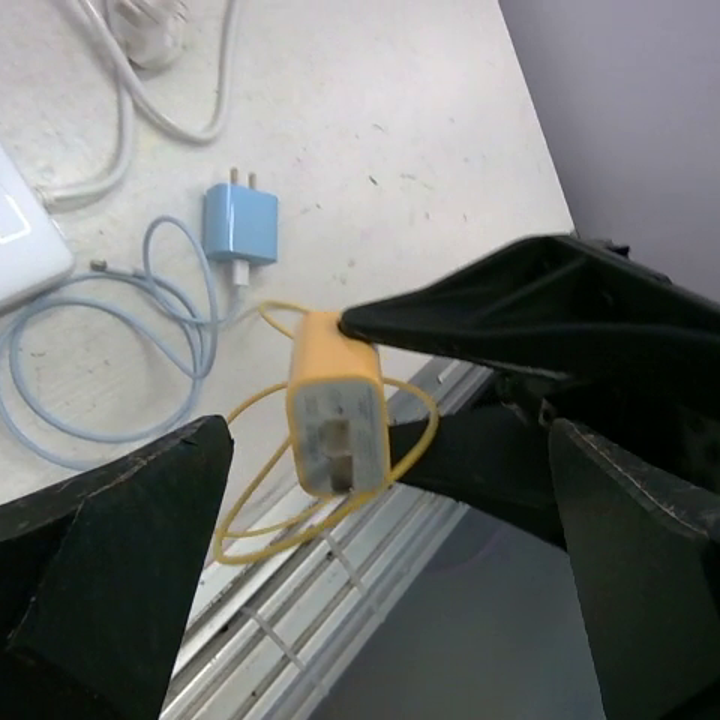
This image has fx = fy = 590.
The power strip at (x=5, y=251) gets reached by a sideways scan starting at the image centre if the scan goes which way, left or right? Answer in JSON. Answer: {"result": "left"}
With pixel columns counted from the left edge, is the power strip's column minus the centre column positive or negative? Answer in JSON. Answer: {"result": "negative"}
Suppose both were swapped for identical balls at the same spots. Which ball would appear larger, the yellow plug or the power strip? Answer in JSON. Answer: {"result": "the yellow plug"}
